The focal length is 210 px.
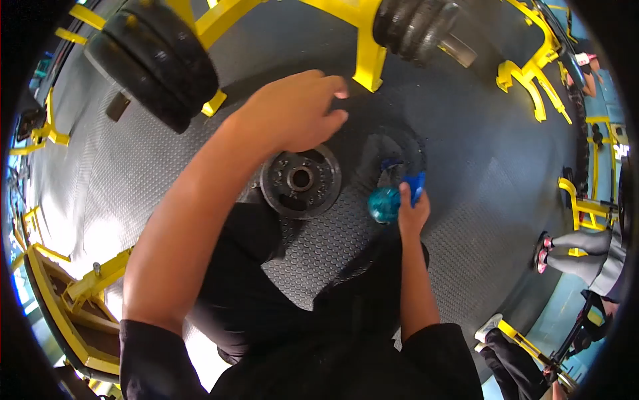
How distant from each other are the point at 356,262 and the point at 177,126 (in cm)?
66.6

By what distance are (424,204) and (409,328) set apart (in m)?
0.28

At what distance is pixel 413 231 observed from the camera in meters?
0.43

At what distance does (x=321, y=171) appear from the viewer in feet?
1.98

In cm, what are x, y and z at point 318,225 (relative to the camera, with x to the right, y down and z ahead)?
(-0.7, 7.3, 66.6)

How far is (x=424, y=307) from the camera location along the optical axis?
34.8cm

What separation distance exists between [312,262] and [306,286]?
100 millimetres

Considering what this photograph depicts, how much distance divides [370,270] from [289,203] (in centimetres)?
33.6

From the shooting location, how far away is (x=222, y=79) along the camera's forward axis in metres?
0.58

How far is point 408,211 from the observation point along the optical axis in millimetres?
443

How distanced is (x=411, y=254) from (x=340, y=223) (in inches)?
11.46

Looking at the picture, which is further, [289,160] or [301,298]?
[301,298]

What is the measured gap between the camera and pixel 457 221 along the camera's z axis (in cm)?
70.3

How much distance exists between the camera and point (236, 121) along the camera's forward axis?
153mm

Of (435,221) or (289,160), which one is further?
(435,221)

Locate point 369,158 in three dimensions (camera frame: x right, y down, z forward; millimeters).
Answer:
(160, -145, 651)

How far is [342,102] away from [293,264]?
0.57 meters

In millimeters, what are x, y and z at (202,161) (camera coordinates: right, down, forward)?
(-96, -34, 144)

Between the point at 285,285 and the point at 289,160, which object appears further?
the point at 285,285

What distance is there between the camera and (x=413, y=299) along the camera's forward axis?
0.37m

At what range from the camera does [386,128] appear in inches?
25.25
